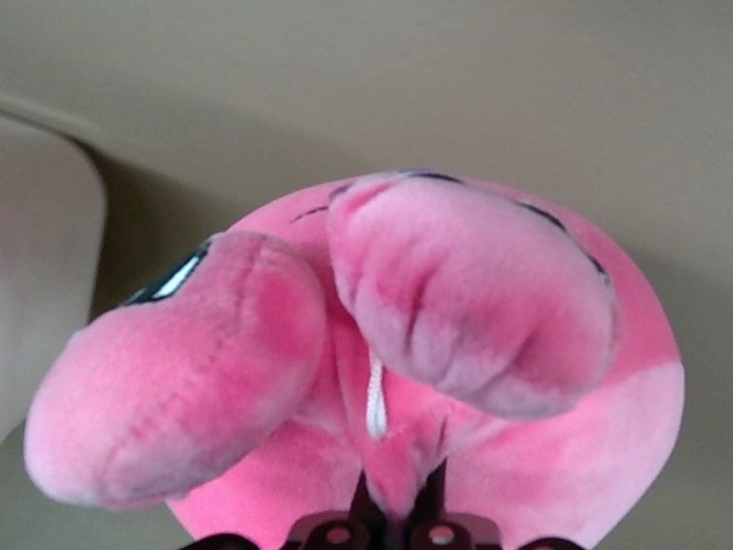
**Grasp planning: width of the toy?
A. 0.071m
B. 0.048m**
A

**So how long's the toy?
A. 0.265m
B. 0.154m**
B

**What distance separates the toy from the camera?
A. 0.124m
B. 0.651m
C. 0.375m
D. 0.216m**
A

